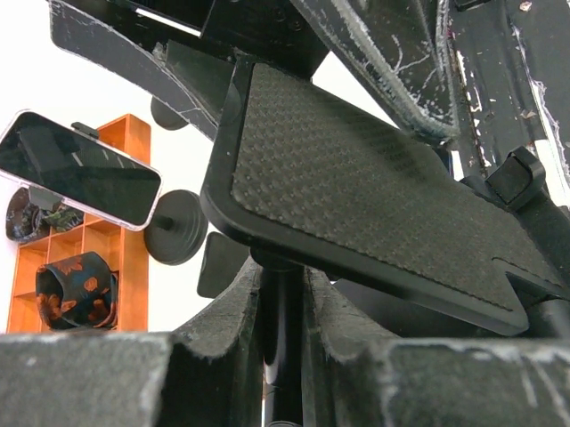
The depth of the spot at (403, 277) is 0.08m.
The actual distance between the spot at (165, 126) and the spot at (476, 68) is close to 0.46m.
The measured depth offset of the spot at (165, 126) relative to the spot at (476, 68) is 0.21m.
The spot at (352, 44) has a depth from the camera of 0.09m.
